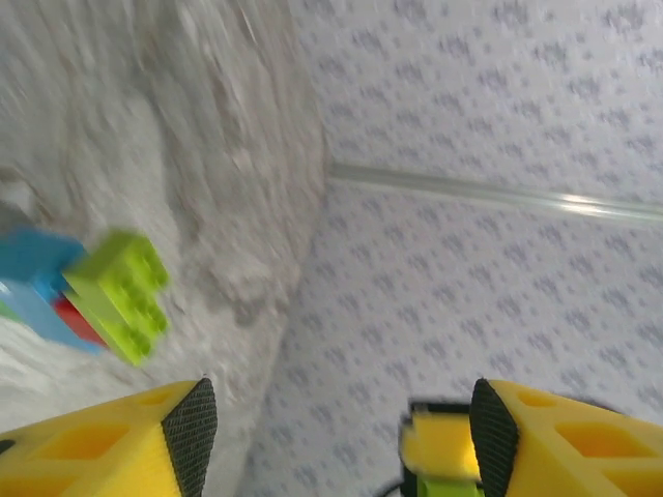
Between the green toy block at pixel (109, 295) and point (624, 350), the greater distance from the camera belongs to point (624, 350).
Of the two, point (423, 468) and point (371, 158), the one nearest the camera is point (423, 468).
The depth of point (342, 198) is 96.3 centimetres.
